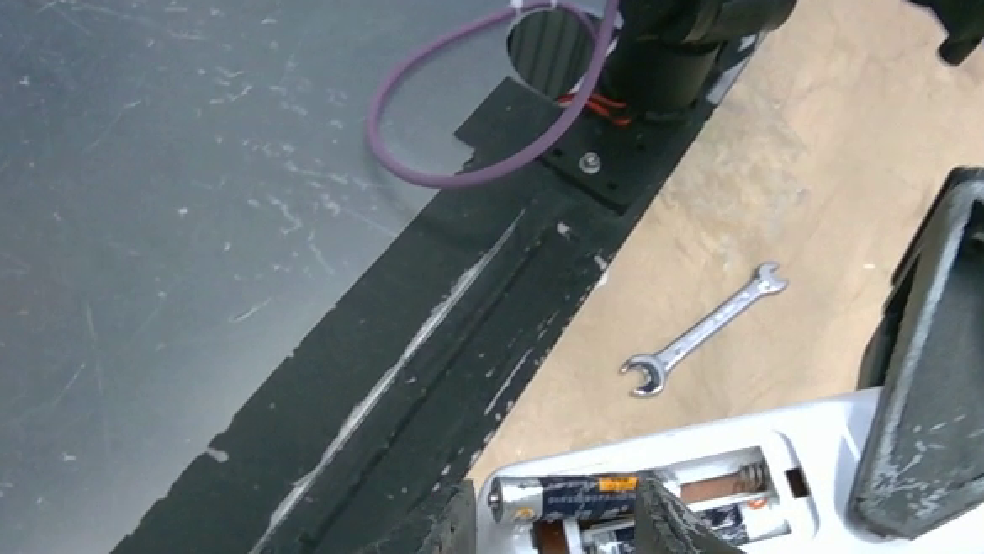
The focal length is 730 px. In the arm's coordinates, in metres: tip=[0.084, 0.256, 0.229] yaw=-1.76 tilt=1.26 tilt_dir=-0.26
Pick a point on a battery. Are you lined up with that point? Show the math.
Battery: pixel (594, 497)
Going straight down, the gripper lands at: (548, 507)
Offset right in the picture ≈ 0.010 m
Offset up in the picture ≈ 0.003 m
Picture right, in the arm's axes = (cos(yaw), sin(yaw)) = (cos(-1.76), sin(-1.76)) = (-0.188, -0.982)
Picture up, in the arm's axes = (-sin(yaw), cos(yaw)) = (0.982, -0.188)
Move = offset right × picture right + offset up × picture up = 0.010 × (-0.188, -0.982) + 0.003 × (0.982, -0.188) = (0.001, -0.010) m
Target = tip + move = (0.084, 0.256) + (0.001, -0.010) = (0.085, 0.246) m
Distance to move = √(0.001² + (-0.010)²) = 0.010 m
Lined up (within 0.02 m)? 0.010 < 0.02, so yes
